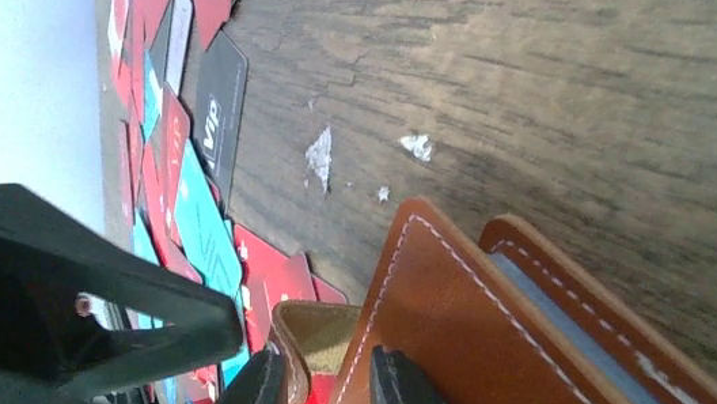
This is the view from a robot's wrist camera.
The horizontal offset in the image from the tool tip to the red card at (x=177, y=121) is three inches left.
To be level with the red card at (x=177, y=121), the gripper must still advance seven inches.
